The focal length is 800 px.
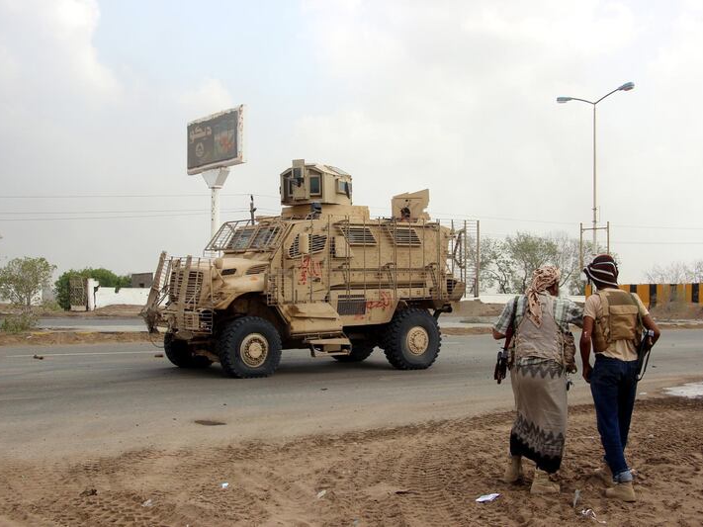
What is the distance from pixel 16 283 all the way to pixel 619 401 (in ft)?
61.8

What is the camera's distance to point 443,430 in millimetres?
8361

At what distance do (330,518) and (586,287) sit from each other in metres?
31.0

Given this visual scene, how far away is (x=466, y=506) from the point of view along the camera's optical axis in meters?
5.52

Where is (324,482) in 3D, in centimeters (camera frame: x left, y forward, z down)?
(21, 614, 168)

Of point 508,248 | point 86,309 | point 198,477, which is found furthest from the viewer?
point 508,248

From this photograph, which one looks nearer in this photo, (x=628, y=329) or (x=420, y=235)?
(x=628, y=329)

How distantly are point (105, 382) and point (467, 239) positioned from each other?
7.33 metres

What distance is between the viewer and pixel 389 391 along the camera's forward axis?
11714 millimetres

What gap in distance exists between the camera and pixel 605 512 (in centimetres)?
537

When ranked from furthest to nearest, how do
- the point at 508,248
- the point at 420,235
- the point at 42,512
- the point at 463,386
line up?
the point at 508,248 > the point at 420,235 > the point at 463,386 > the point at 42,512

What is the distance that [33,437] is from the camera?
25.6 ft

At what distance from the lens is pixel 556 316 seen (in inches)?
230

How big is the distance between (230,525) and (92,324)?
81.6 ft

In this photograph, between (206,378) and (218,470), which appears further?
(206,378)

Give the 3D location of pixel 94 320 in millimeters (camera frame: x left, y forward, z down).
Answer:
(10428, 32299, 2326)

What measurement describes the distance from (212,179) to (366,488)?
124ft

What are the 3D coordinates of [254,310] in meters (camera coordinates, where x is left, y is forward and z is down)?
(1.64, 13.54, 0.80)

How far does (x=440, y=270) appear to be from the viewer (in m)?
15.2

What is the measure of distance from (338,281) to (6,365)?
19.9ft

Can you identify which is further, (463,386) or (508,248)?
(508,248)

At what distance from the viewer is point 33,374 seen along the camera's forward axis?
12783 millimetres

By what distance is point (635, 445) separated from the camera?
7.39 m
